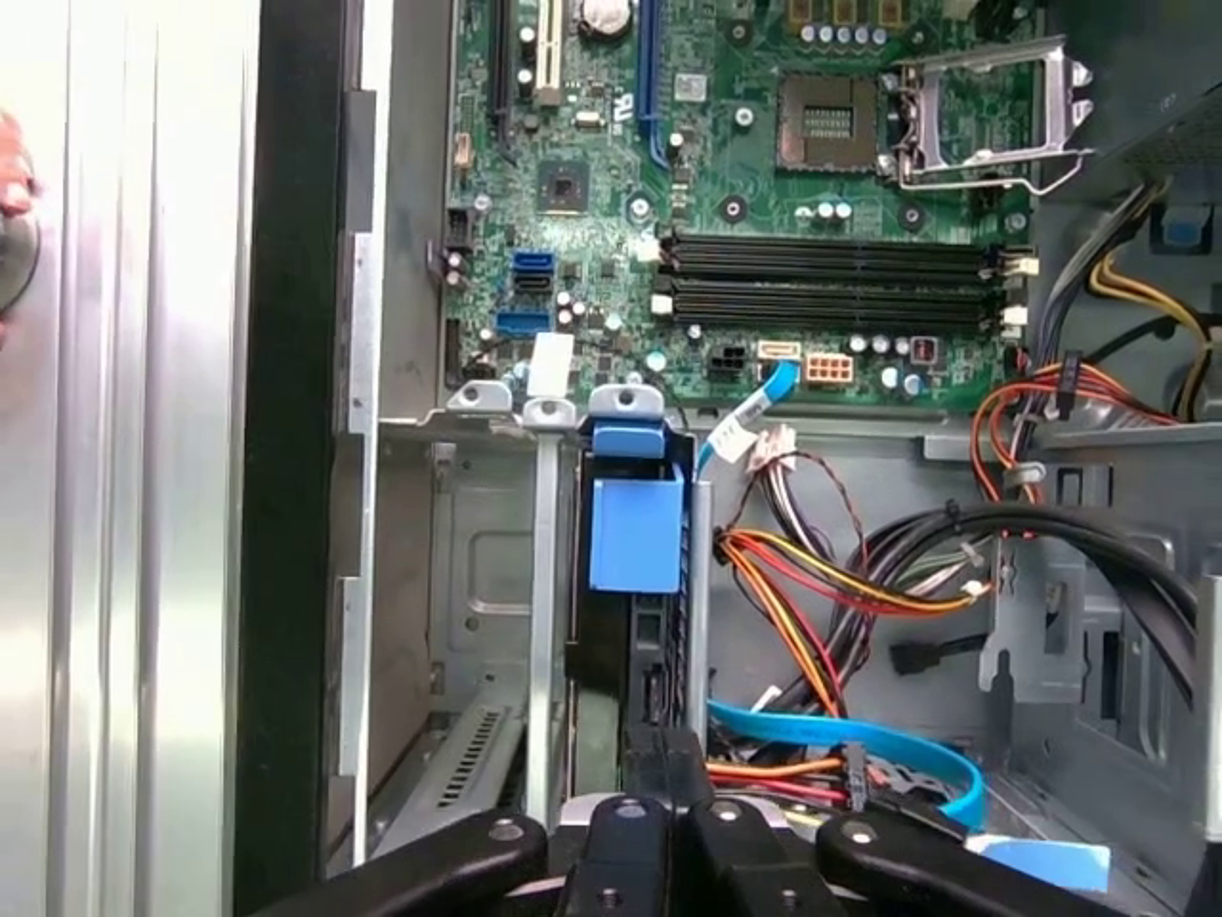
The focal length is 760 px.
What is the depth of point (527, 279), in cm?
31.2
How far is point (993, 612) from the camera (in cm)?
27.2
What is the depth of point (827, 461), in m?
0.33
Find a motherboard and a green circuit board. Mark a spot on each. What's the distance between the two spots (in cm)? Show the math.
Motherboard: pixel (680, 191), depth ~ 31.6 cm
Green circuit board: pixel (569, 186), depth ~ 31.6 cm
Gap across the image ~ 4.7 cm
Depth gap = 31.6 - 31.6 = 0.0 cm
Total distance = sqrt(gap across the image**2 + depth gap**2) = sqrt(4.7**2 + 0.0**2) = 4.7 cm
